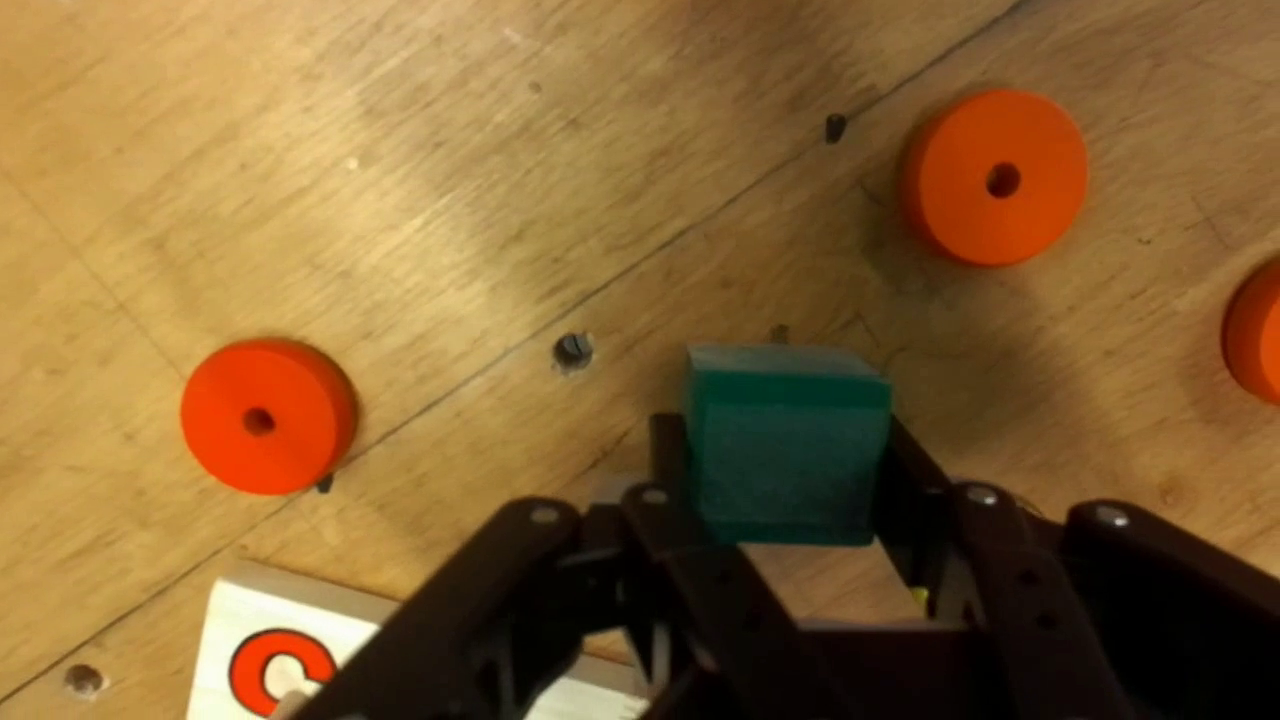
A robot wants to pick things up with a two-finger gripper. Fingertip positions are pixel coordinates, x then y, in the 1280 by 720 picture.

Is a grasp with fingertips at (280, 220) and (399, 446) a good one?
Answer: No

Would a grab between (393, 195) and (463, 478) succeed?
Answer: No

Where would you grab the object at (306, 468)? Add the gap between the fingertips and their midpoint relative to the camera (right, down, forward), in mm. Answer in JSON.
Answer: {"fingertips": [[198, 306], [354, 509]], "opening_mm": 59, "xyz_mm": [-86, 11, 174]}

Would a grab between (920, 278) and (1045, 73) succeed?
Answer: Yes

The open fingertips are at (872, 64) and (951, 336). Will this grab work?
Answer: No

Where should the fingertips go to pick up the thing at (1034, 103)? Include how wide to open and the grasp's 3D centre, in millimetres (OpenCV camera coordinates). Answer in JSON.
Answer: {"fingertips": [[973, 308], [999, 35]], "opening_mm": 58, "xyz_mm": [76, -41, 162]}

